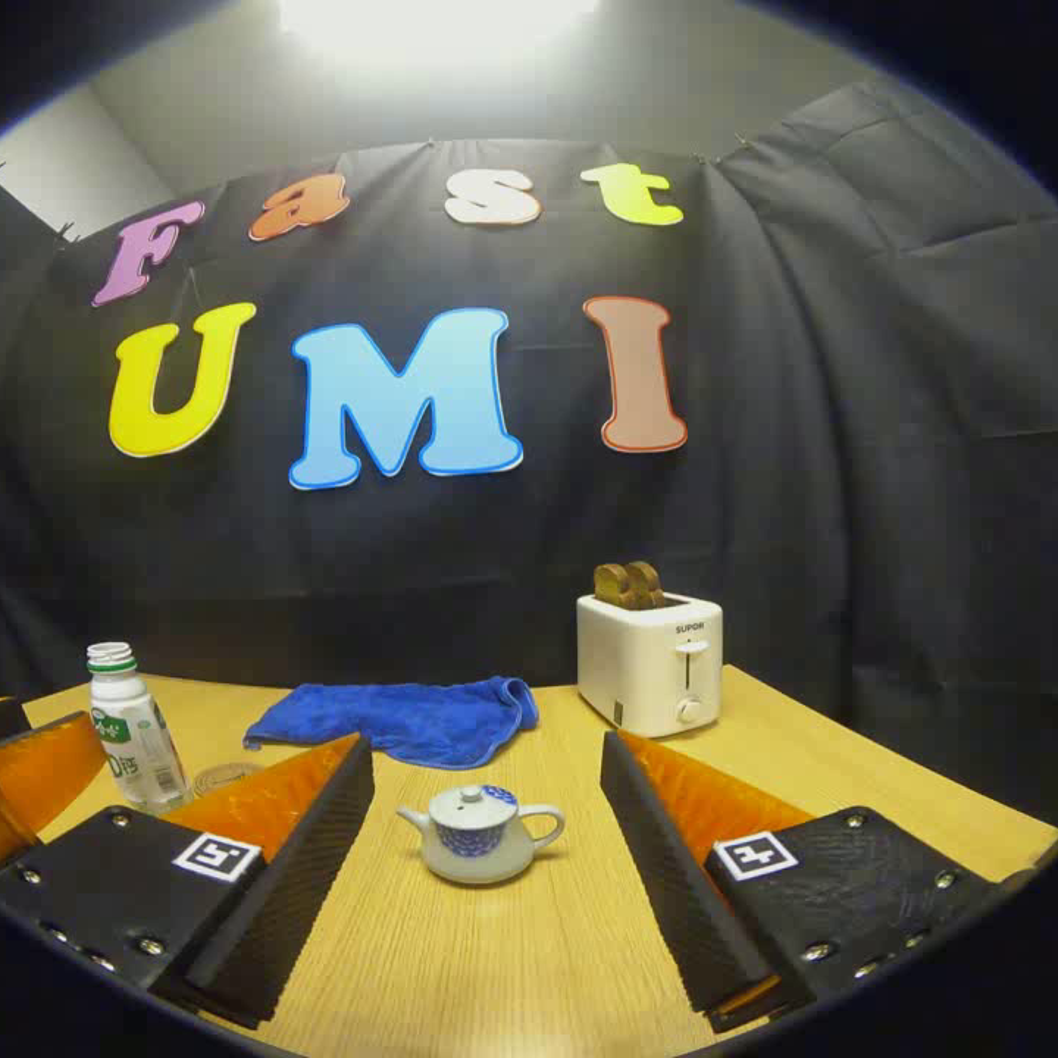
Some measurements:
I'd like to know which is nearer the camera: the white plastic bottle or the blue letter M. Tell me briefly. The nearer one is the white plastic bottle.
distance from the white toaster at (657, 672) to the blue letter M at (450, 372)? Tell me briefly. roughly 21.6 in
